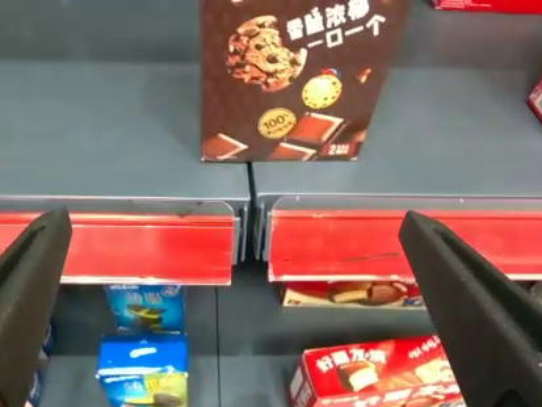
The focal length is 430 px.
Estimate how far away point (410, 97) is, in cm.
28.4
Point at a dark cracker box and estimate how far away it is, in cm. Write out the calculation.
Position in the image: (295, 53)
Edges: (202, 80), (383, 80)
Span in pixels = 383 - 202 = 181 px
True span: about 8.7 cm
Depth = focal length * true span / span in pixels = 430 * 8.7 / 181 = 20.7 cm
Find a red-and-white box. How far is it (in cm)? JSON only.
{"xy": [365, 381], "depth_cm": 46.5}
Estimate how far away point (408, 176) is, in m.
0.24
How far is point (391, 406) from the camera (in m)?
0.51
